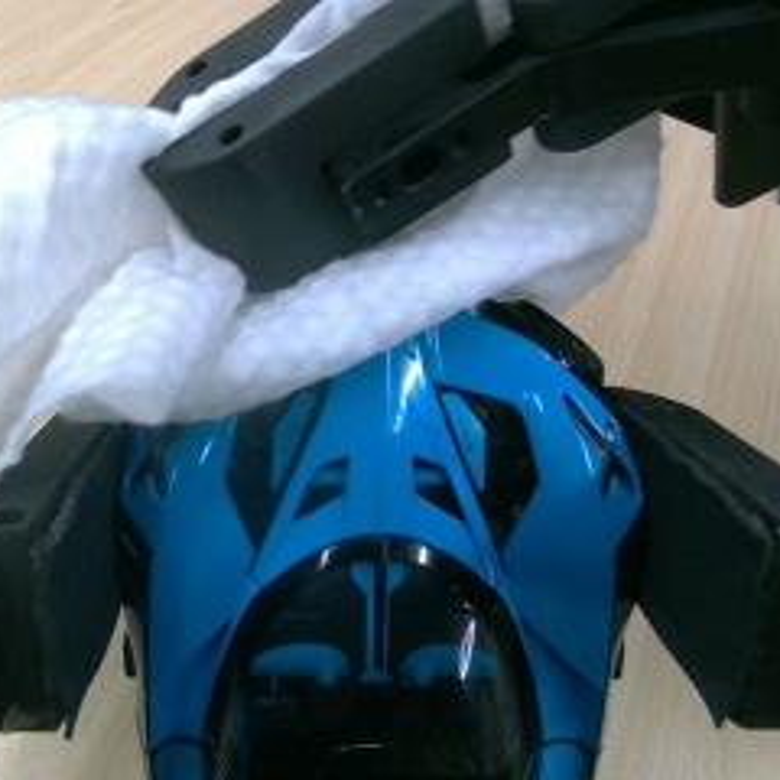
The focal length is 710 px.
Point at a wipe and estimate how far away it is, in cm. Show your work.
Position in the image: (21, 300)
Opposite edges: (55, 100), (165, 420)
Apparent size = √((165 - 55)² + (420 - 100)²) = 338 px
Actual size ≈ 3.5 cm
Distance = focal length · actual size / apparent size = 710 · 3.5 / 338 = 7.4 cm
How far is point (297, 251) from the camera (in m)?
0.085
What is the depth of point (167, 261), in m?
0.085
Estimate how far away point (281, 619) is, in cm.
7.6
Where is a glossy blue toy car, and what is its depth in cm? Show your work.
Position in the image: (375, 528)
Opposite edges: (121, 539), (625, 543)
Apparent size = √((625 - 121)² + (543 - 539)²) = 504 px
Actual size ≈ 5.7 cm
Distance = focal length · actual size / apparent size = 710 · 5.7 / 504 = 8.0 cm
